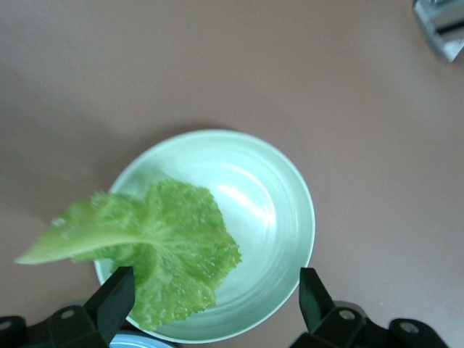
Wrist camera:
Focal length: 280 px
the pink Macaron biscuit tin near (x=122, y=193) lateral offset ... Not found.
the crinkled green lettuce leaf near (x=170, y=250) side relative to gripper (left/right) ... Left.
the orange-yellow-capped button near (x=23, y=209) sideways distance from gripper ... No orange-yellow-capped button visible.
